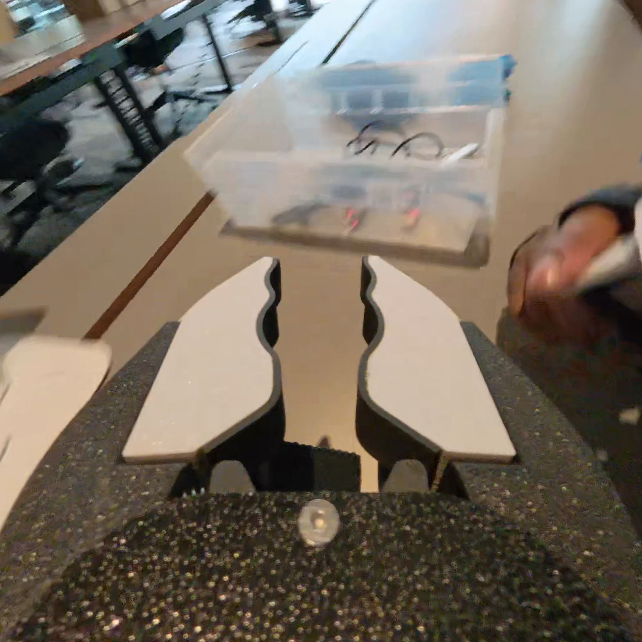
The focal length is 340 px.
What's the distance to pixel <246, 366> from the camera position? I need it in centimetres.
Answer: 8.0
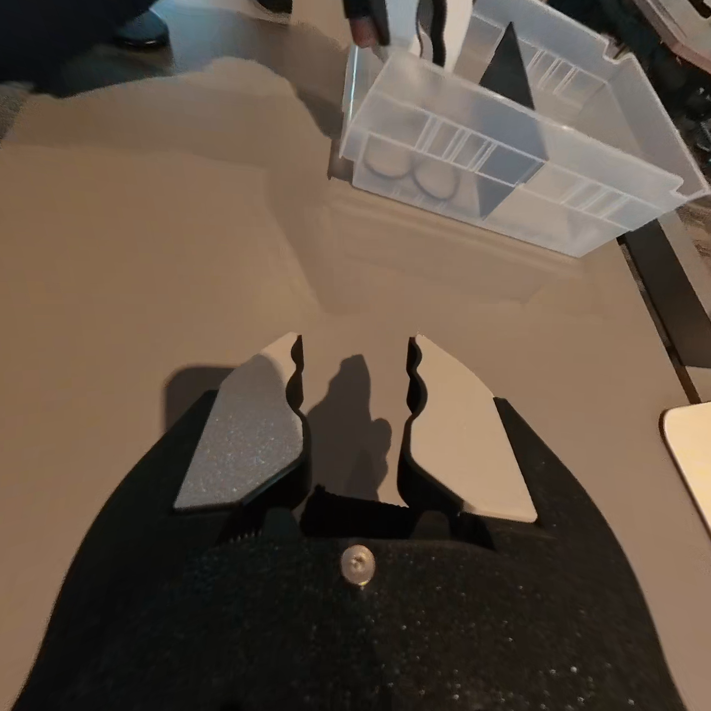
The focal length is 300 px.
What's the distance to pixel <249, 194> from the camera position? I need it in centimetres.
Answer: 23.1
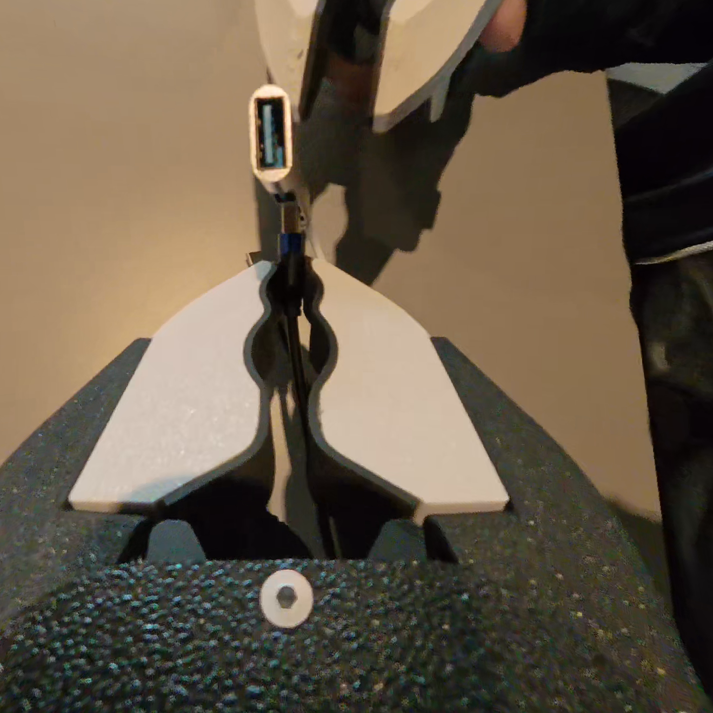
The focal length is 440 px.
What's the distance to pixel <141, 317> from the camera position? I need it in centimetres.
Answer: 18.0
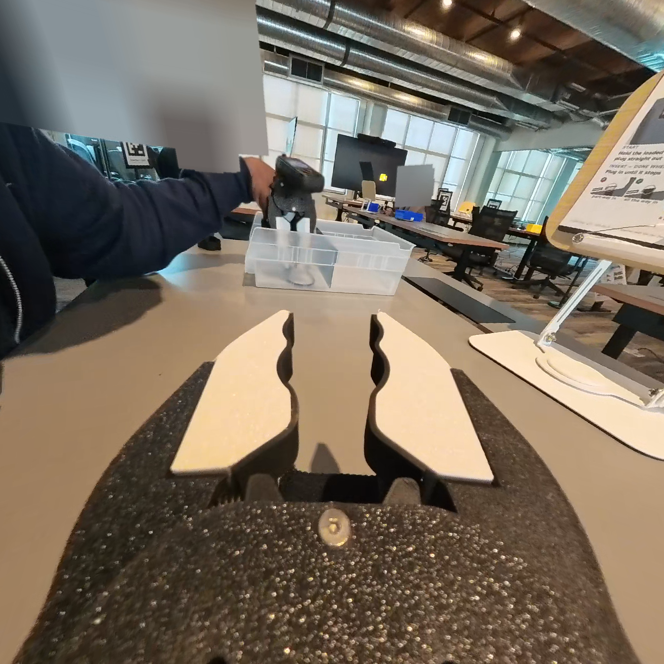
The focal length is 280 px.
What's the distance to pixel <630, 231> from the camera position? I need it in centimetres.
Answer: 34.4
